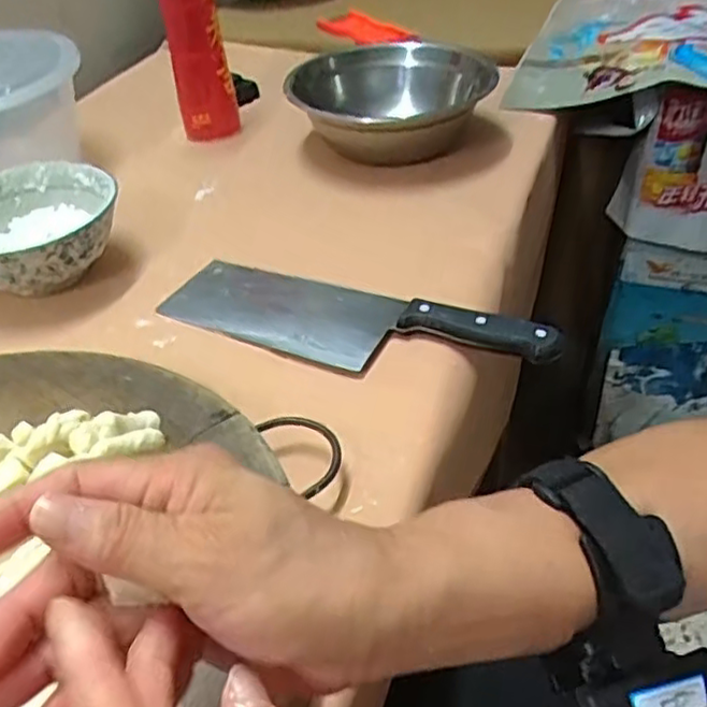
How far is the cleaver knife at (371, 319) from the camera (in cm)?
50.2
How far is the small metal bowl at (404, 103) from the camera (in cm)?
72.3
